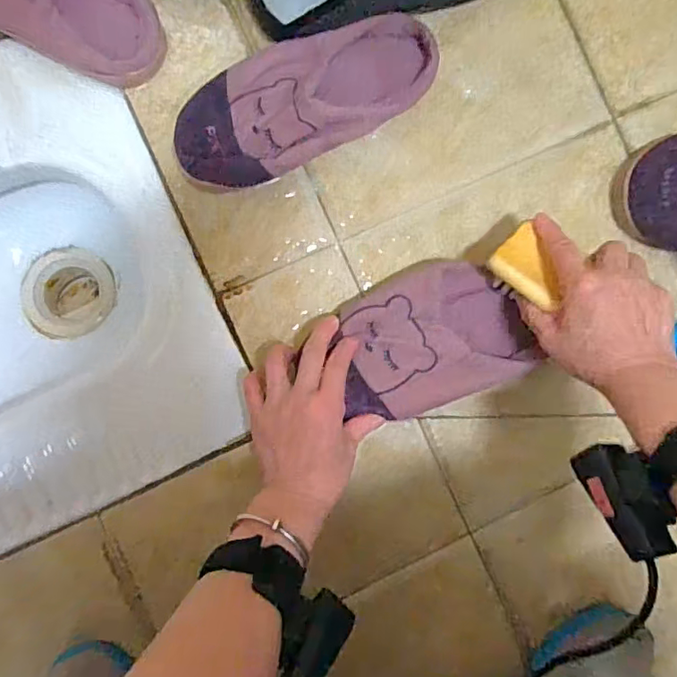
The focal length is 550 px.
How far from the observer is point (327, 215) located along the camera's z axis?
0.510 meters

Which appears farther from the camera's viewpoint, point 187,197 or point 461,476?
point 461,476

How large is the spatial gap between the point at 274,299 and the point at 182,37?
9.94 inches

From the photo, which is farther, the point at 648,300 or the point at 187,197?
the point at 187,197

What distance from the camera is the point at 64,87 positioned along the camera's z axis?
1.514ft

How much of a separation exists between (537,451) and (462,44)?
391mm

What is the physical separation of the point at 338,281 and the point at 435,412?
0.506ft

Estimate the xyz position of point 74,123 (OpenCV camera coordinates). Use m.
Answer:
(-0.238, -0.194, 0.470)

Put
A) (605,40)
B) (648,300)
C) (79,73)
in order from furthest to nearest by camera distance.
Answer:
(605,40), (79,73), (648,300)

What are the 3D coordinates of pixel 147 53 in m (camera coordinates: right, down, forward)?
(-0.172, -0.256, 0.466)

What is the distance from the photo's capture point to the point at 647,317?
0.412 metres

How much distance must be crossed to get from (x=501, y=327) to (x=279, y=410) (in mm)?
218

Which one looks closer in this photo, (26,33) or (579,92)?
(26,33)

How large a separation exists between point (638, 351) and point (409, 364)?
17.5cm

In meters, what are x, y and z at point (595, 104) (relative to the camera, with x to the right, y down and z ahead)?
(0.249, -0.229, 0.542)

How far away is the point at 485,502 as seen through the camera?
545mm

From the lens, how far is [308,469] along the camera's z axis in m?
0.431

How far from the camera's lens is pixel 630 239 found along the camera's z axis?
54.5cm

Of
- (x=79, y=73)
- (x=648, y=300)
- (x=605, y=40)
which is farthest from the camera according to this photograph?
(x=605, y=40)

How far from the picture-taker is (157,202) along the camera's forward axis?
488 mm

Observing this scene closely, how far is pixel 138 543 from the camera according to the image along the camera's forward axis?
1.648 ft

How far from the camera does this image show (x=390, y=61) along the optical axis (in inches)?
19.03

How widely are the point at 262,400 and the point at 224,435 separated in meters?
0.080
